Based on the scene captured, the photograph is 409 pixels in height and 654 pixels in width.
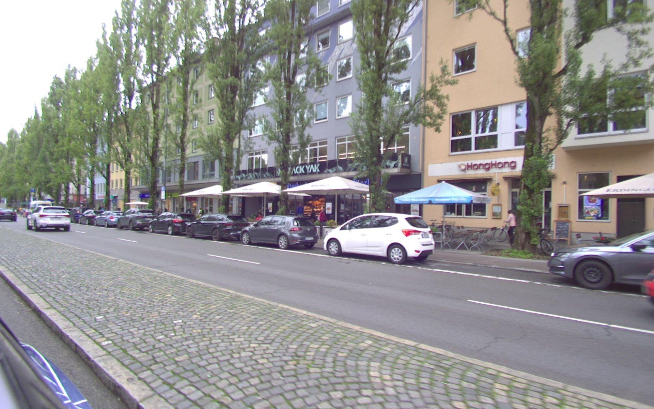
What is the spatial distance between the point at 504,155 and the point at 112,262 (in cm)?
1872

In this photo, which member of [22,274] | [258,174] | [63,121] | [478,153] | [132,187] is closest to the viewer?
[22,274]

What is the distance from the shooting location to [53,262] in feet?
26.8

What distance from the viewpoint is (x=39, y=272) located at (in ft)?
22.7

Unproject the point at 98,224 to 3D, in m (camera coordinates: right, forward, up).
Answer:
(-19.91, 30.25, -1.80)

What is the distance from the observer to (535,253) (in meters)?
12.3

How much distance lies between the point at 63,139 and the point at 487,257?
69.2 metres

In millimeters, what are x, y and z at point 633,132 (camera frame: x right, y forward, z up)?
(13047, 14236, 2882)

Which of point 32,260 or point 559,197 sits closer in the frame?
point 32,260

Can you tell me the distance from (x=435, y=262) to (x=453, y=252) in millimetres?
3087

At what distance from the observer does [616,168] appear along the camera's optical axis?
50.8 ft

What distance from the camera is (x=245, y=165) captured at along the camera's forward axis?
3453 centimetres

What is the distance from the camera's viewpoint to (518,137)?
18.5m

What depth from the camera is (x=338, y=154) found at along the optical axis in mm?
27154

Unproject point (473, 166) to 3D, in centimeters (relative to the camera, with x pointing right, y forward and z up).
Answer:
(879, 1966, 208)

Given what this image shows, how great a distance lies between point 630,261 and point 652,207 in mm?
13495

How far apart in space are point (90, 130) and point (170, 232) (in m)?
31.7

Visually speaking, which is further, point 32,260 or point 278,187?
point 278,187

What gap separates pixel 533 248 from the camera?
12.8 meters

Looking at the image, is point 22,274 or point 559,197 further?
point 559,197

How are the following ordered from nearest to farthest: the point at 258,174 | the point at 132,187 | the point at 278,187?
1. the point at 278,187
2. the point at 258,174
3. the point at 132,187

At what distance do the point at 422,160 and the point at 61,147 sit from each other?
63751mm

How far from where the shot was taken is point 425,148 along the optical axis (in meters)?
21.7
